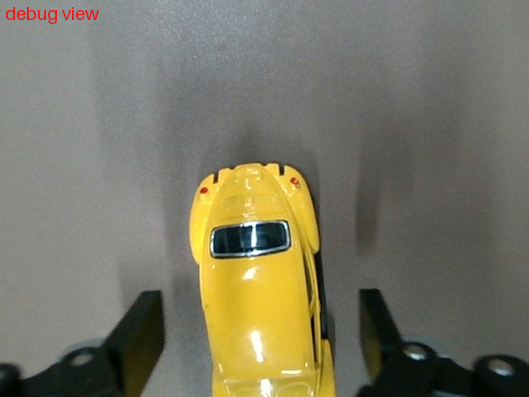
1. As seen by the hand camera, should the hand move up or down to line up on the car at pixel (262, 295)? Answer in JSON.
{"value": "up"}
